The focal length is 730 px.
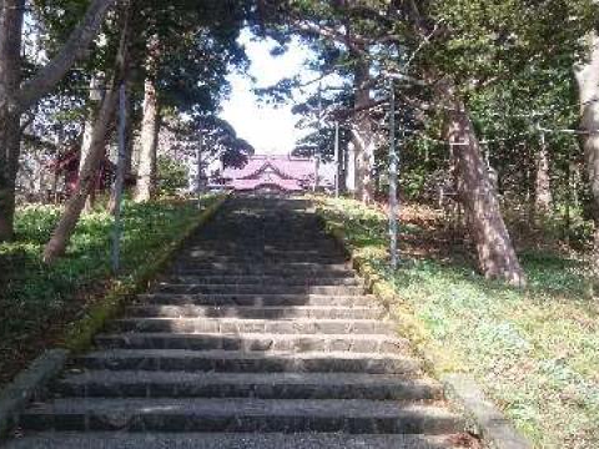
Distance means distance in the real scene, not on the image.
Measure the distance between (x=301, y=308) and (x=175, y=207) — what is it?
9.97 meters

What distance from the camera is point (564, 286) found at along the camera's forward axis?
40.0 feet

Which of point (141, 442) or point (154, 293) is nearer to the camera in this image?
point (141, 442)

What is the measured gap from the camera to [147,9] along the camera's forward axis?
40.0 ft

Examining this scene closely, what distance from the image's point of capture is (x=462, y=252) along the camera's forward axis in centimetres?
1488

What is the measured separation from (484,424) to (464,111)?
7435 mm

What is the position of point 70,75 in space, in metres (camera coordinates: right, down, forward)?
(-4.20, -2.74, 13.17)

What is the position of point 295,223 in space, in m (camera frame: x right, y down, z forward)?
(-0.11, -0.01, 16.97)

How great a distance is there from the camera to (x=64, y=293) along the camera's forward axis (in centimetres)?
915

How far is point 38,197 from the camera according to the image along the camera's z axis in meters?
28.6

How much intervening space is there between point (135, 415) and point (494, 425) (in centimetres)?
299

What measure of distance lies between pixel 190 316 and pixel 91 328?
59.6 inches

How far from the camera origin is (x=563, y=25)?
10250 millimetres

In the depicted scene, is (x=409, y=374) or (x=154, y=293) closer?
(x=409, y=374)

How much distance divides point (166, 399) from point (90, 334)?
1.56 metres

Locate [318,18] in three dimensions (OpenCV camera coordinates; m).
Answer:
(0.34, -3.71, 13.09)

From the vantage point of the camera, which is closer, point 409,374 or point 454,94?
point 409,374

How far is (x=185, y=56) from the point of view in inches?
704

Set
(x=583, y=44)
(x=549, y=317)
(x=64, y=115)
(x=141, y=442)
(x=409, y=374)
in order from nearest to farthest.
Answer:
(x=141, y=442) → (x=409, y=374) → (x=549, y=317) → (x=583, y=44) → (x=64, y=115)

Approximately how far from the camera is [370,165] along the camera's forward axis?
77.4ft

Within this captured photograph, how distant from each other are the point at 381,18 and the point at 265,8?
2065 mm

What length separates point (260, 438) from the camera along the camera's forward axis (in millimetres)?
6101

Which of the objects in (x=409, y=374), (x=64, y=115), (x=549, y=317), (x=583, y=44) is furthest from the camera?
(x=64, y=115)
